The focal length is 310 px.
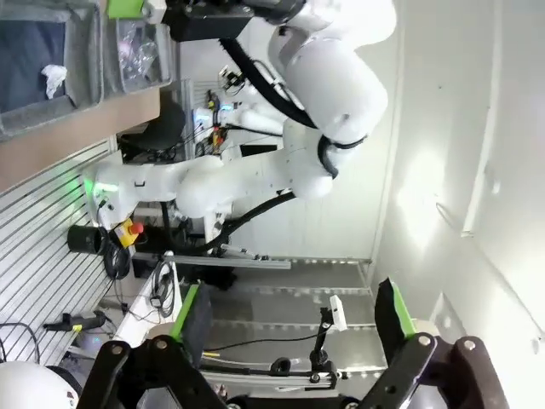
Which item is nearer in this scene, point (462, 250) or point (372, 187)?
point (462, 250)

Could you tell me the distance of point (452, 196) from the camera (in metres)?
2.19

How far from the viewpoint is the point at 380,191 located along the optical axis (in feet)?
12.71

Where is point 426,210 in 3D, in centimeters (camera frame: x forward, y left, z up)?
(269.9, -142.5, -1.4)

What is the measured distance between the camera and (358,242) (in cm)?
420.6

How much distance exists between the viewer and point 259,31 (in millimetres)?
3191

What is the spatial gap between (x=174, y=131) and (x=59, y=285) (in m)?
1.08

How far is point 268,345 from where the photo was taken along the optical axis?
3.20 metres

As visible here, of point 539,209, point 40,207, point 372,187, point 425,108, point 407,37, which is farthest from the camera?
point 372,187

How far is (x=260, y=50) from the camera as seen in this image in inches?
129.62

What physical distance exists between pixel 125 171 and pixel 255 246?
3545mm

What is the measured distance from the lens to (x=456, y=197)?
2.15 m

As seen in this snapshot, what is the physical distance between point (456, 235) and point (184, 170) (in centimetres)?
213.9

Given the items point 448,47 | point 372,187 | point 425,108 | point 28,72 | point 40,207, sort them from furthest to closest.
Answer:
point 372,187 → point 425,108 → point 448,47 → point 40,207 → point 28,72

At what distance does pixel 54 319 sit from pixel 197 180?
547 mm

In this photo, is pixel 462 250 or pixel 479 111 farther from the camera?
pixel 462 250

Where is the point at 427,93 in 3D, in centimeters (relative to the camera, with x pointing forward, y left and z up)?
(258.6, -146.2, 110.9)

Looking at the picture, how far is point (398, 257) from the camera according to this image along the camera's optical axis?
11.108ft

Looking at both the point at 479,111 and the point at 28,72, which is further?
the point at 479,111

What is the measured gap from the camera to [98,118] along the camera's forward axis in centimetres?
62.5

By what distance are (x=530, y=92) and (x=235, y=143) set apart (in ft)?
8.32

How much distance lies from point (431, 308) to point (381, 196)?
1.76 m

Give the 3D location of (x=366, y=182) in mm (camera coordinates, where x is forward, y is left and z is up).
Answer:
(3827, -1157, 329)
